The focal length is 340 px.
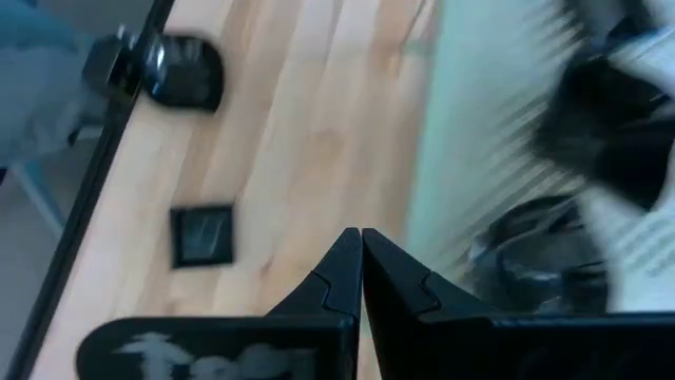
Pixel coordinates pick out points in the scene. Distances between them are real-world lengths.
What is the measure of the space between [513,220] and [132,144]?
361 millimetres

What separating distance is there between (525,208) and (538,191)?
0.071ft

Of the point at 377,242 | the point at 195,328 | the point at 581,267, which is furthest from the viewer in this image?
the point at 581,267

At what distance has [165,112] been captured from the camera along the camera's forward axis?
0.367 m

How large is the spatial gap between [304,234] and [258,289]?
0.233ft

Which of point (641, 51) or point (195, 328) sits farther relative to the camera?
point (641, 51)

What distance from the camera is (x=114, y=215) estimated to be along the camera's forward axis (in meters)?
0.344

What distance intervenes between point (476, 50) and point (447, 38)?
0.074ft

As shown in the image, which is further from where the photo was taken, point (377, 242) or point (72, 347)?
point (72, 347)

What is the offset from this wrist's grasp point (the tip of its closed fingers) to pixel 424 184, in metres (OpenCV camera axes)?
(0.047, -0.022, 0.115)

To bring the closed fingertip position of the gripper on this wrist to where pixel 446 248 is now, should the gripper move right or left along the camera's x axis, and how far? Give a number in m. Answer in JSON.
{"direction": "right", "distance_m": 0.060}

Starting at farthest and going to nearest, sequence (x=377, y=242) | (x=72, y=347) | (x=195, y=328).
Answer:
(x=72, y=347)
(x=377, y=242)
(x=195, y=328)

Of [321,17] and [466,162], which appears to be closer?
[466,162]

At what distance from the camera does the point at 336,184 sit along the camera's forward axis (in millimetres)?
373

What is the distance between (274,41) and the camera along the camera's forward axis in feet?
1.295

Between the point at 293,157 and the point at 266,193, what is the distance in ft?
0.159

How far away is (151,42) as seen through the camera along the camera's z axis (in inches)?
13.68

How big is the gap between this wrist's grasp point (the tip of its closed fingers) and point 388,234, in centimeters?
26.6

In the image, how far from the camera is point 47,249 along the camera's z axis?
1011mm

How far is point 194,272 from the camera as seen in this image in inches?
13.49

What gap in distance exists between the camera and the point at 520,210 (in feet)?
0.734

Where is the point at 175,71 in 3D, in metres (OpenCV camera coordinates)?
(-0.166, -0.123, 0.355)

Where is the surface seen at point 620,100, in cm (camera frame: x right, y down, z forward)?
(19.0, -5.9, 22.7)

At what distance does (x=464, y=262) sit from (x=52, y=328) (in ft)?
1.224

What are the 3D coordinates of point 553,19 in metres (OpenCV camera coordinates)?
(0.166, -0.130, 0.260)

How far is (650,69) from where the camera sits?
0.856ft

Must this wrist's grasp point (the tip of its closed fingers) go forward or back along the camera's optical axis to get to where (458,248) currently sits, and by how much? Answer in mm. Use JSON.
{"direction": "forward", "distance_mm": 110}
